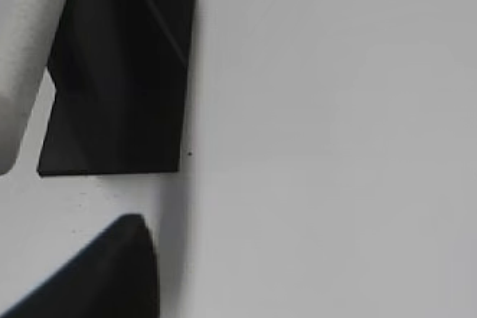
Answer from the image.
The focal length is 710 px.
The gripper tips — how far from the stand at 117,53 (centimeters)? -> 29.7
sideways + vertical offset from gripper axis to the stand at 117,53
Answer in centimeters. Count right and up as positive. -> -11.0, -5.4
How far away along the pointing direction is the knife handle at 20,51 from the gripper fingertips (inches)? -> 6.1
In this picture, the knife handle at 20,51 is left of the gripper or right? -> left
